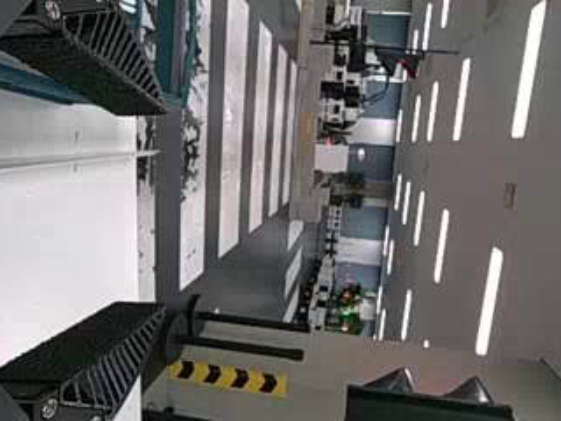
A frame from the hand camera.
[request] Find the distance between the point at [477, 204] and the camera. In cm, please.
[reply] 468.6cm.
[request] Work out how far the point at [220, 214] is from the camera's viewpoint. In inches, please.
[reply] 129.0in.
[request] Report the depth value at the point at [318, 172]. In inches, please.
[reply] 364.7in.
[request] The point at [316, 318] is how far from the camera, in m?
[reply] 9.199m.
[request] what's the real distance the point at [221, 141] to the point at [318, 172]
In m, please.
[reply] 6.309m.
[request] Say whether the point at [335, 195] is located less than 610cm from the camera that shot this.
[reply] No.
